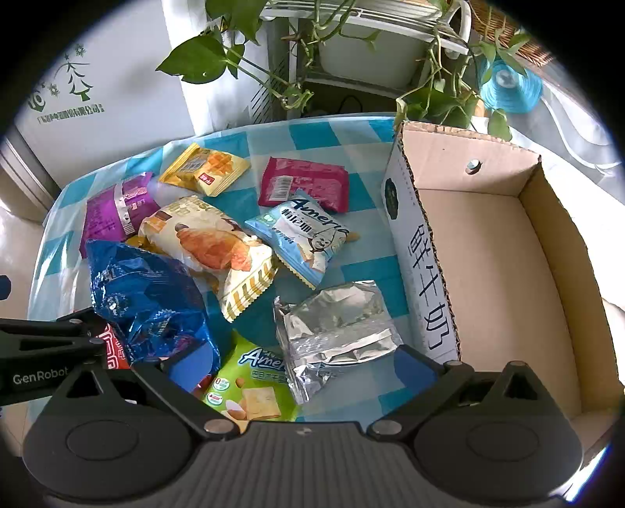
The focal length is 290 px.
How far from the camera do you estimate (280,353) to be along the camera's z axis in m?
0.207

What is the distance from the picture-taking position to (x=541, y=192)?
0.240m

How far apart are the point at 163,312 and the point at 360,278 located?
0.157 metres

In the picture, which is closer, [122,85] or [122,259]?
[122,259]

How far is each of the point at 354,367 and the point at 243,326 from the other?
8.9 centimetres

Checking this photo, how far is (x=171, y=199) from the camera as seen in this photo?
0.283m

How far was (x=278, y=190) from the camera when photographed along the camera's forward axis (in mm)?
276

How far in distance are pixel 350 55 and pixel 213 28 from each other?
298 mm

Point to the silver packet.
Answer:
(336,331)

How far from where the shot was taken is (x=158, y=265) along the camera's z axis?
163 mm

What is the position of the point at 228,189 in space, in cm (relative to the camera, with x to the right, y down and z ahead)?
(-7.8, -8.1, 28.8)

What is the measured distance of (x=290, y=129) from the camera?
0.349 metres

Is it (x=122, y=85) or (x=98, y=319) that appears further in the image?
(x=122, y=85)

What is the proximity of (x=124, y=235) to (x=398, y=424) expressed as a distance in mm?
268

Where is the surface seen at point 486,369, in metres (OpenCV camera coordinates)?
(0.151, 0.085, 0.195)

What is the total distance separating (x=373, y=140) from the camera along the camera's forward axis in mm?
343

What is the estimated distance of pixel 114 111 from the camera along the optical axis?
0.302 metres

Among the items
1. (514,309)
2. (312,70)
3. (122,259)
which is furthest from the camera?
(312,70)

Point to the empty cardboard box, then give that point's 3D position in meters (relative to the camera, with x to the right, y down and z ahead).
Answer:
(487, 250), at (0.181, -0.016, 0.245)
